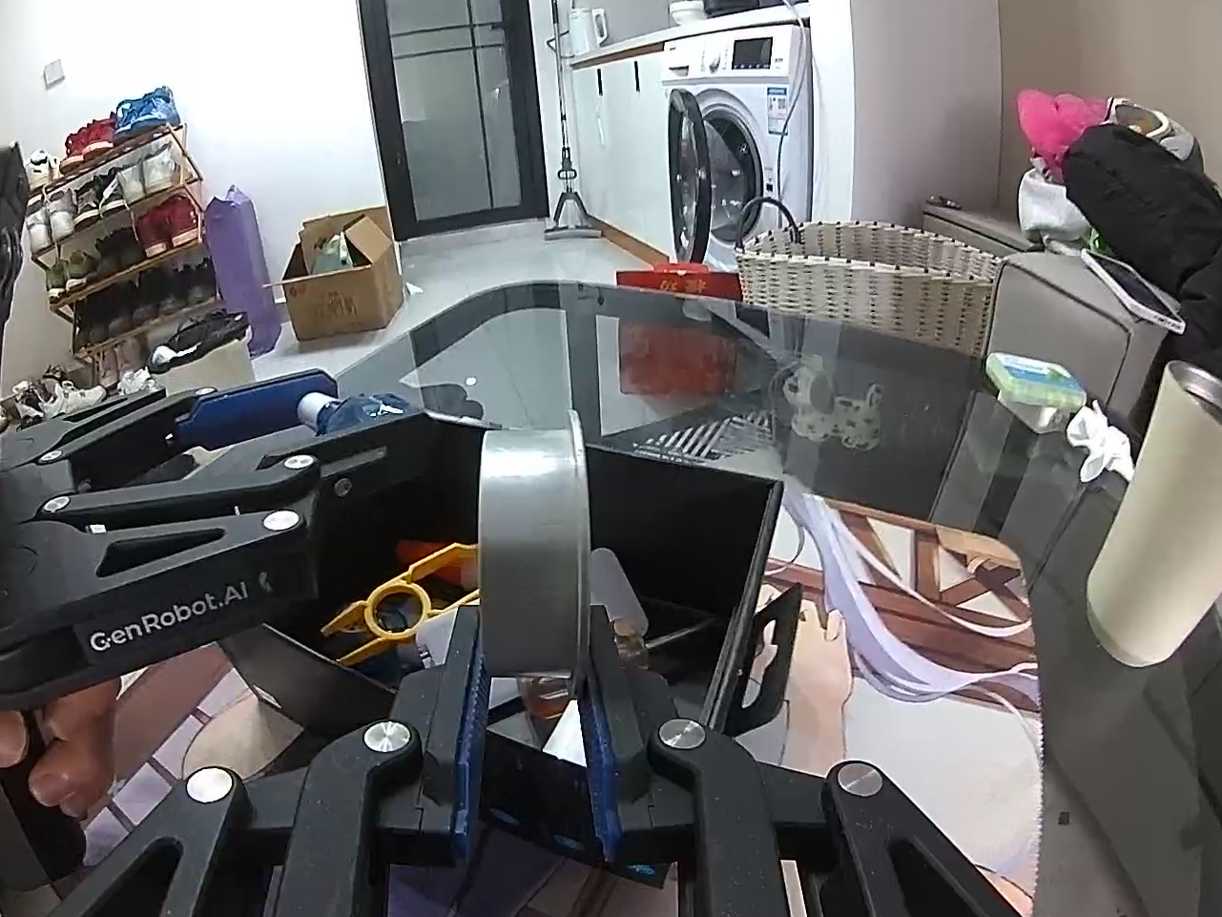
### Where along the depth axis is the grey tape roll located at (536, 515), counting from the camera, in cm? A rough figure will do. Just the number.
9

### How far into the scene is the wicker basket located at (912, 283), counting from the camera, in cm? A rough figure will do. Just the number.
66

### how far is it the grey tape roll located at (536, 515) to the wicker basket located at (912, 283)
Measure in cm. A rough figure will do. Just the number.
83

